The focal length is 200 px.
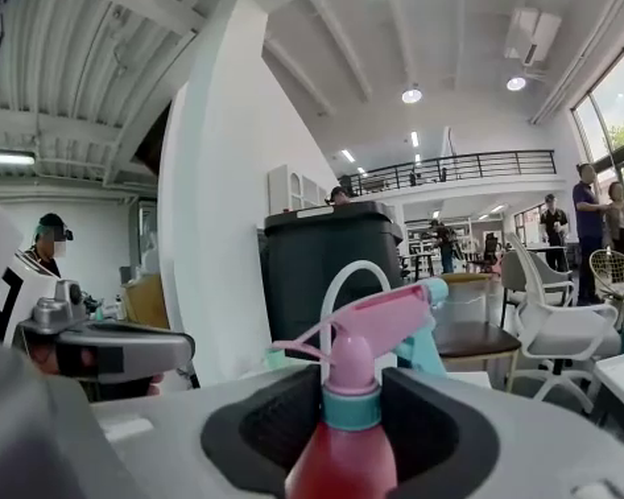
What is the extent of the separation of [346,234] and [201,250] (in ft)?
1.592

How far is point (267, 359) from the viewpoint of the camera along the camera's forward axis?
59.3 centimetres

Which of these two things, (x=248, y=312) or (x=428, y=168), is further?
(x=428, y=168)

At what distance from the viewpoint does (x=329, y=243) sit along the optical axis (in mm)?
742

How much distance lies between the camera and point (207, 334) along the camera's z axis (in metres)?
0.585

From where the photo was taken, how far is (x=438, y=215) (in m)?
5.480

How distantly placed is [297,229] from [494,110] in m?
7.015

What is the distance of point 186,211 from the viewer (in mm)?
623

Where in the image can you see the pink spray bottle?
(341, 464)

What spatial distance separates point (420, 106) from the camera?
4530 millimetres

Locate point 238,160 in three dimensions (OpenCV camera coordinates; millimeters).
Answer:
(-284, -337, 731)

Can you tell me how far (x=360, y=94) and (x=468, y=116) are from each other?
314.4cm

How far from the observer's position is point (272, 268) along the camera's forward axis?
82.9 centimetres

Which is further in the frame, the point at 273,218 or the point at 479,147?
the point at 479,147

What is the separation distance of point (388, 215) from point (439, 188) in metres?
5.467

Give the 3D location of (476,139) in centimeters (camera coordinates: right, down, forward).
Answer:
(456.6, -337.2, 426.1)

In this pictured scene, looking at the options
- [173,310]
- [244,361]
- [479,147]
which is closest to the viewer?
[244,361]

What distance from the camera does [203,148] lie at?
0.607 m
